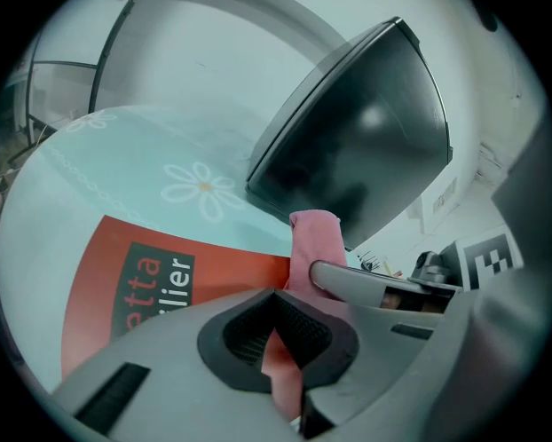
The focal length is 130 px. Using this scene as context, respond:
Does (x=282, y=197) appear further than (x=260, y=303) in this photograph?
Yes

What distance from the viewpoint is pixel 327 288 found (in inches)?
4.30

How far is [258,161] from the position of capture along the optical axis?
0.238m

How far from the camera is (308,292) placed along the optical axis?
0.421 feet

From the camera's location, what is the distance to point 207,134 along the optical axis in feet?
1.213

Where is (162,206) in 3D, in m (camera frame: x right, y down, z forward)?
(-0.146, -0.019, 0.142)

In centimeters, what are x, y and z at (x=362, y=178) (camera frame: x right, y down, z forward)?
(17.1, -8.3, 23.2)

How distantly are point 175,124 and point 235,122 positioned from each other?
0.393 m

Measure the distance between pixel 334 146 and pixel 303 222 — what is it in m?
0.146

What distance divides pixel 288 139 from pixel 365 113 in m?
0.134

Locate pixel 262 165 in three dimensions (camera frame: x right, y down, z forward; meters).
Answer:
(-0.024, -0.097, 0.221)

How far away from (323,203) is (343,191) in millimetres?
49

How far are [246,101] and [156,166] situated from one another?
2.080 feet

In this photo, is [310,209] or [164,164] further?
[310,209]

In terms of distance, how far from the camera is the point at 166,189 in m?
0.159

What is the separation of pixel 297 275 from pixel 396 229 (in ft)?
6.971

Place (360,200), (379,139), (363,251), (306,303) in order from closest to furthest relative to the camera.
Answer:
(306,303)
(379,139)
(360,200)
(363,251)

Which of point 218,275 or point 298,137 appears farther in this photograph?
point 298,137

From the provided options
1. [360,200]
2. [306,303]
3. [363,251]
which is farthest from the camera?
[363,251]

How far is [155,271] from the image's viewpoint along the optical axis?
0.073 metres

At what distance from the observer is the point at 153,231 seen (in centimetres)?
8.8

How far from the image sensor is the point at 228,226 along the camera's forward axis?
196 millimetres

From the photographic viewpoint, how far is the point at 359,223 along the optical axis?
1.033 ft
